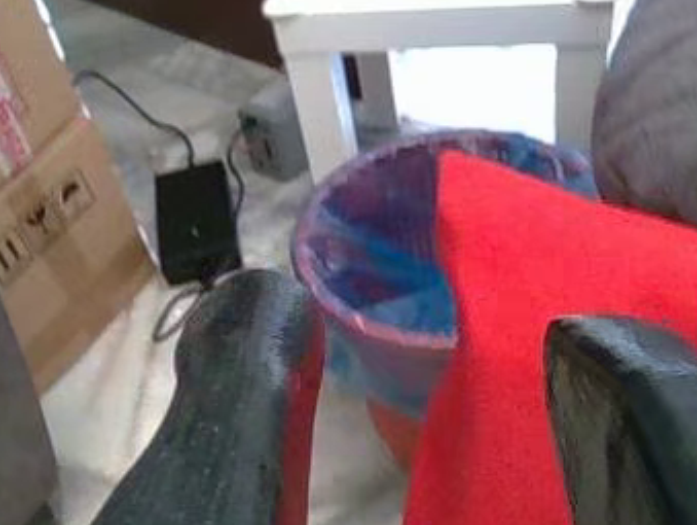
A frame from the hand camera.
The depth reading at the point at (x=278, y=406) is 7.5 cm.
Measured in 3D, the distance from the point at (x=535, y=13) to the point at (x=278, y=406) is 75.7 cm.
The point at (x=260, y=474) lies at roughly 6.5 cm from the camera.
